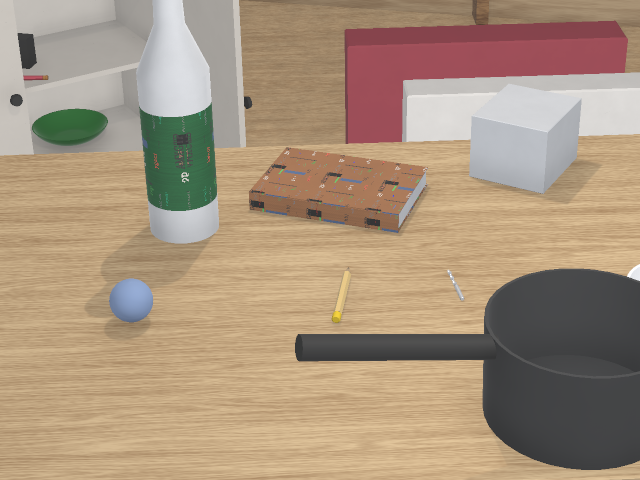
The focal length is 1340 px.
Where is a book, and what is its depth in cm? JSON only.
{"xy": [339, 189], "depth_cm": 151.1}
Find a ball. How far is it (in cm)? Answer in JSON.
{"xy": [131, 300], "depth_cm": 129.7}
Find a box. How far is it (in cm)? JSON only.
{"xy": [524, 137], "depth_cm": 152.0}
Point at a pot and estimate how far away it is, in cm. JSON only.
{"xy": [546, 335], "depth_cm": 124.3}
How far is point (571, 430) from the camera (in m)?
1.098
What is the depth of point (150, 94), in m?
1.377
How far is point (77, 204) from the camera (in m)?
1.539
